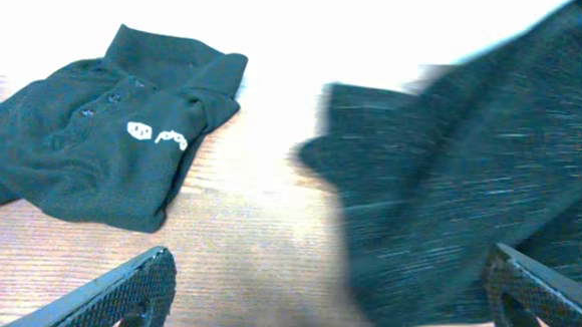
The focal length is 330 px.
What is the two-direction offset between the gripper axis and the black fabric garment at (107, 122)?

left: 8.6 inches; down: 1.9 inches

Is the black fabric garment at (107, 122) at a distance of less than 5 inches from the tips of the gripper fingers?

no

